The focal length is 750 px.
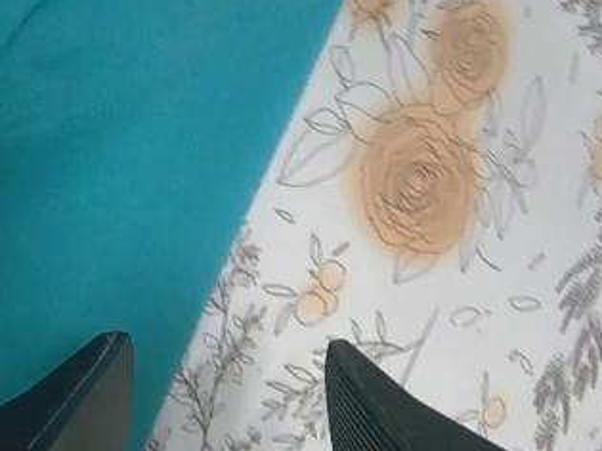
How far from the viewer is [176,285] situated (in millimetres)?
166

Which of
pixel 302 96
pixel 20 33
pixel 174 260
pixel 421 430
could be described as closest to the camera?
pixel 421 430

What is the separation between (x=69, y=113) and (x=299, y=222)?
2.65 inches

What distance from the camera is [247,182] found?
17.8 cm

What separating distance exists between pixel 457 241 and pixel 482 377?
1.69 inches

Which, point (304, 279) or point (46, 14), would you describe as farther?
point (304, 279)

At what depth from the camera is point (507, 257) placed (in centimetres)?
23.3

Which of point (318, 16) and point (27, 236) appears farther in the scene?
point (318, 16)

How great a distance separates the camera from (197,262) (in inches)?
6.70

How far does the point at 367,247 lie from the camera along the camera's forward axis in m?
0.20

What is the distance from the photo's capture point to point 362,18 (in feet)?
0.66

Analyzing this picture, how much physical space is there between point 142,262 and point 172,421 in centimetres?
4.3

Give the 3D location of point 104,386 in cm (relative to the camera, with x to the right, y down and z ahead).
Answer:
(-3.2, 2.6, 11.7)

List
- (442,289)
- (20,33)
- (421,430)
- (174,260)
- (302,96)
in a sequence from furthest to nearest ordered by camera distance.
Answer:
(442,289)
(302,96)
(174,260)
(20,33)
(421,430)

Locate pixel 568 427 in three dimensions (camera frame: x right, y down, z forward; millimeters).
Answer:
(88, 67, 252)

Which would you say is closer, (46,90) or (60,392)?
(60,392)

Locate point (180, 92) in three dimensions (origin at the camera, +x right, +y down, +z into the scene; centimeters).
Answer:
(-2.6, -2.9, 16.3)

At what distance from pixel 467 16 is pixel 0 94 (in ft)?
0.44

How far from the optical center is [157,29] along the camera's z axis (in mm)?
157

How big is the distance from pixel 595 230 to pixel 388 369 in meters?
0.09

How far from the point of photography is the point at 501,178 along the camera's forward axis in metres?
0.23

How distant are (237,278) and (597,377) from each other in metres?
0.14

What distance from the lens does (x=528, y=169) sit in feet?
0.77
